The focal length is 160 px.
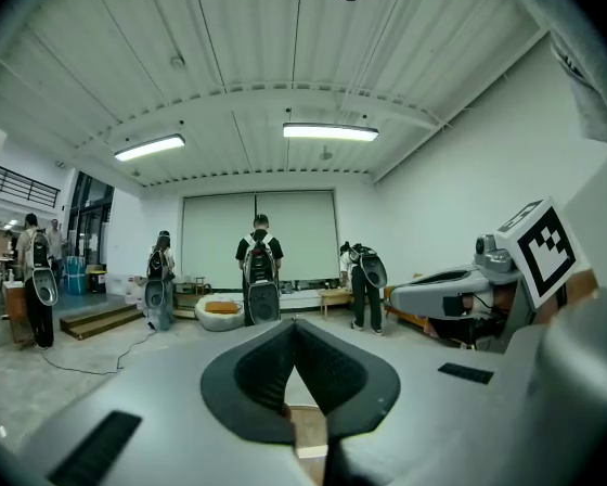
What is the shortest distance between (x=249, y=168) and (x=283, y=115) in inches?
63.28

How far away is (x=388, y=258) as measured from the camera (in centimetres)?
370.3

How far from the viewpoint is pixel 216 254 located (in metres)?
3.40

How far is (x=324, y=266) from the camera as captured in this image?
3651 mm

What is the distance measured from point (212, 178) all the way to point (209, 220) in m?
1.00

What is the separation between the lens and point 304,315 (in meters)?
3.05

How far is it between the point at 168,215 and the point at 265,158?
2661 millimetres

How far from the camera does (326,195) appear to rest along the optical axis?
3.84 m

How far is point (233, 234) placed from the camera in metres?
3.49

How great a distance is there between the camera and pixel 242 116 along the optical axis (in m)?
1.76

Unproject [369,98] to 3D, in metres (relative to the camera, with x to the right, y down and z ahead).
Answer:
(0.827, -1.748, 1.520)

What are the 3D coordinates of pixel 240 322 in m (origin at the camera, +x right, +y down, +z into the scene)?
(-1.052, 1.353, 2.452)

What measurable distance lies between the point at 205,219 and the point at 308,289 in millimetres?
2924

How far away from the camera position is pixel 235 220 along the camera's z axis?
3528 mm

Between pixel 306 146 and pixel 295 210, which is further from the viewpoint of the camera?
pixel 295 210

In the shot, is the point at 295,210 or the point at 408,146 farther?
the point at 295,210

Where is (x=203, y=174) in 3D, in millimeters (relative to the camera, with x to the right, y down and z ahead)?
(-2227, -1556, 3087)

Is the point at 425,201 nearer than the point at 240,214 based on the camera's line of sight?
Yes

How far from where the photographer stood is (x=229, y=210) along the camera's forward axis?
3.53 meters

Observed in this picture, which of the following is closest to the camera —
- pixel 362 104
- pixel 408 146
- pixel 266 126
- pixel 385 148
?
pixel 362 104

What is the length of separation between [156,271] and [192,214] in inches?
74.94

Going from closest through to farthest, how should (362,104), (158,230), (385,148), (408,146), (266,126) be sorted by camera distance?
(362,104), (266,126), (408,146), (385,148), (158,230)

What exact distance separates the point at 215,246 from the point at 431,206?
4404 millimetres
